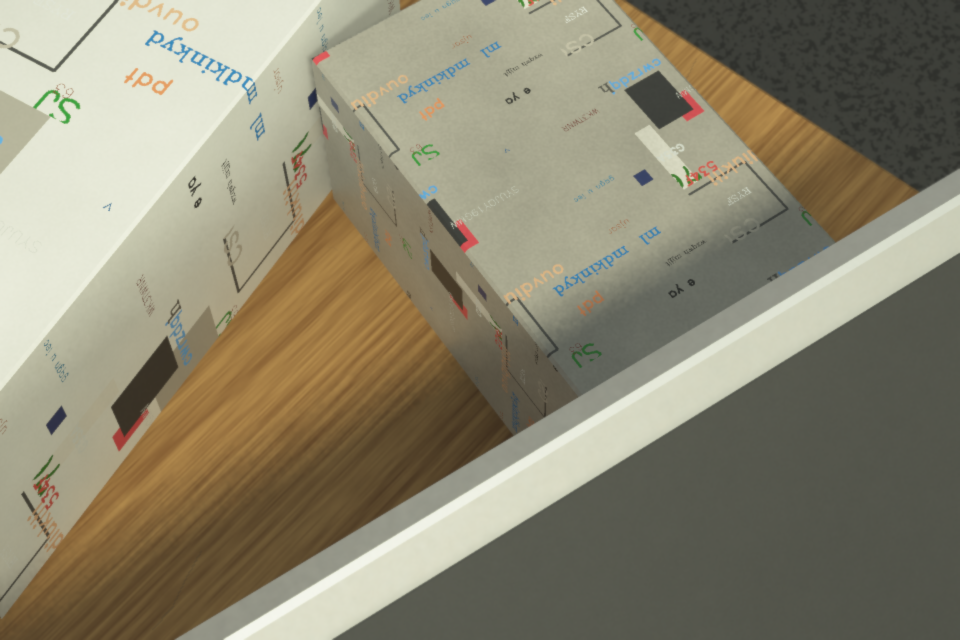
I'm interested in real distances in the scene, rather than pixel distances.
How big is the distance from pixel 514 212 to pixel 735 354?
0.485 ft

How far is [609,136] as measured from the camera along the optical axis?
0.417 meters

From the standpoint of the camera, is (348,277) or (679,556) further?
(348,277)

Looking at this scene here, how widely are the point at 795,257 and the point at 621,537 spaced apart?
0.492 feet

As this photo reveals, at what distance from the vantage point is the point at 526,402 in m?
0.422

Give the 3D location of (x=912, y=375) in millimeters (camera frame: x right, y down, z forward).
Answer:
(69, 9, 283)

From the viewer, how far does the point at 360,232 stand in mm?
478

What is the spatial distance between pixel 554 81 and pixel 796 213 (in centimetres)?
6.7

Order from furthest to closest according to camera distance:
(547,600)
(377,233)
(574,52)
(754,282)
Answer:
(377,233) → (574,52) → (754,282) → (547,600)

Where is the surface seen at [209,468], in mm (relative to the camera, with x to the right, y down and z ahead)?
(-69, 38, 447)

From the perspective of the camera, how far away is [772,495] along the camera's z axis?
0.278 metres

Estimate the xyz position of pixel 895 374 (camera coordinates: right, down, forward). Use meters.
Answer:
(0.066, 0.009, 0.281)

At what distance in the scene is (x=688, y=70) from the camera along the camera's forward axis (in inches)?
19.90

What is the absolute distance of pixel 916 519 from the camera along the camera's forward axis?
295 millimetres

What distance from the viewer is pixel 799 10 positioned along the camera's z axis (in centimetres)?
134.6

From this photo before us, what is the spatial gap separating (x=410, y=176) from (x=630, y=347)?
67 millimetres

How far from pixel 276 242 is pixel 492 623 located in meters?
0.226

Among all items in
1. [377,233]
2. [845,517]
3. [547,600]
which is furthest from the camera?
[377,233]

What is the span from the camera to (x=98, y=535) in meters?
0.438

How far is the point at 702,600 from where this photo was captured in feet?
0.914

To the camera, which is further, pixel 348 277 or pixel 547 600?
pixel 348 277

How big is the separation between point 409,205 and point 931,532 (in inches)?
6.61
